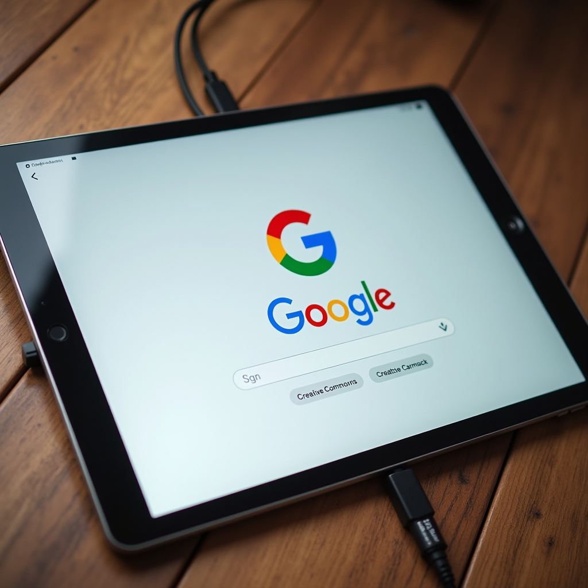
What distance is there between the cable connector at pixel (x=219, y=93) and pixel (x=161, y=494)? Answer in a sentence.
The segment joining the cable connector at pixel (x=219, y=93) and pixel (x=161, y=494) has a length of 190 millimeters.
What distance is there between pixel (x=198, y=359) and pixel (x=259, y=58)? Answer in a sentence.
The segment joining pixel (x=198, y=359) and pixel (x=259, y=58) has a length of 178 millimeters.
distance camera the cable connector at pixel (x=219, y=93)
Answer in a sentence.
The photo places the cable connector at pixel (x=219, y=93) at a depth of 377 millimeters.
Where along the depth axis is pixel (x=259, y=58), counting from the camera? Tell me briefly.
The camera is separated from pixel (x=259, y=58) by 405 millimeters.
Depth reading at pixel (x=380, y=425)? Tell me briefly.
From the lens, pixel (x=380, y=425) is about 307 millimeters away.
